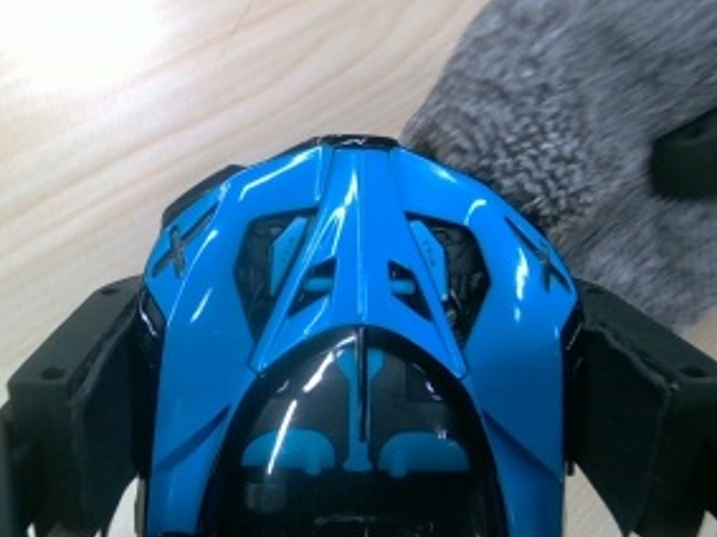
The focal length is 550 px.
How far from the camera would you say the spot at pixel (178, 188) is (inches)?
~8.7in

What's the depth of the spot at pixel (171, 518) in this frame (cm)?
~6.8cm

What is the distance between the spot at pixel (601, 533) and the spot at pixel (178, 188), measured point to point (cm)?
~20.2cm

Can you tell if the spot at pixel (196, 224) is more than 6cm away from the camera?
Yep

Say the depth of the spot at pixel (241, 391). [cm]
~6.8cm

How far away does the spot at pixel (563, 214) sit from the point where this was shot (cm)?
~12.4cm

